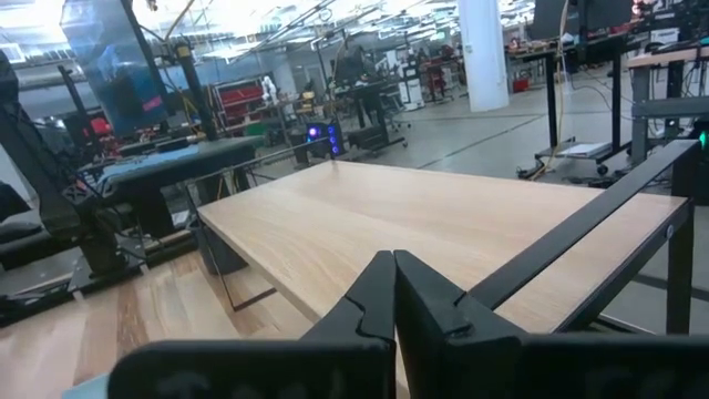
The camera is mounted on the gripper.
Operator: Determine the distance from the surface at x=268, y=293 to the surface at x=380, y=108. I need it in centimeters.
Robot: roughly 438.2 cm
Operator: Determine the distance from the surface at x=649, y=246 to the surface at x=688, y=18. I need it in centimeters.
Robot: roughly 305.9 cm
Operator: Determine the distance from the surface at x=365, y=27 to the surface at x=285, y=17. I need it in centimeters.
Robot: roughly 96.3 cm
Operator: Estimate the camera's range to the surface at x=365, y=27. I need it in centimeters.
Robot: That's 438.1 cm.
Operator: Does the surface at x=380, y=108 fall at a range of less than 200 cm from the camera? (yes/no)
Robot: No
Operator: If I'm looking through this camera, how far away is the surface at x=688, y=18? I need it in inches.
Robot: 87.9 in.
